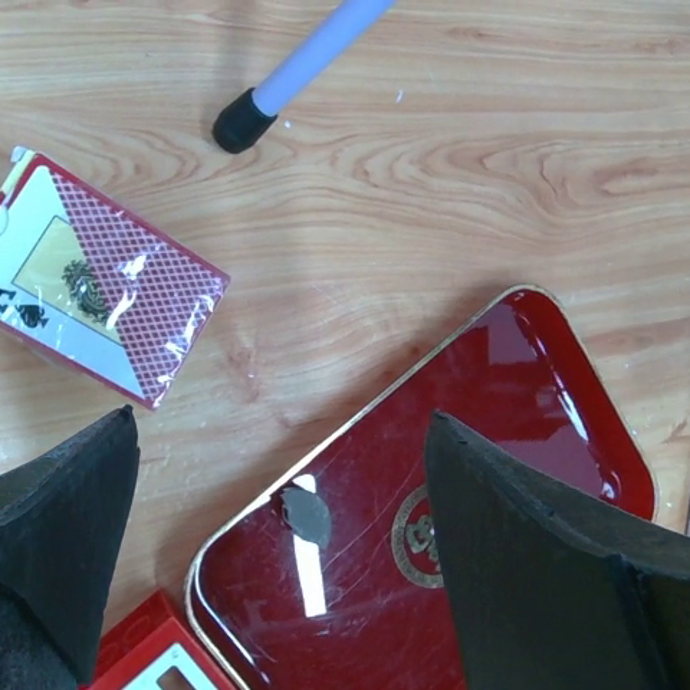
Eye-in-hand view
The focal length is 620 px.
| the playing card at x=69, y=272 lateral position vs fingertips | Left 8.2 cm. |
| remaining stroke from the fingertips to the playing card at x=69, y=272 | 9.3 cm. |
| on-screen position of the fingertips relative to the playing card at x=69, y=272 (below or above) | Below. |
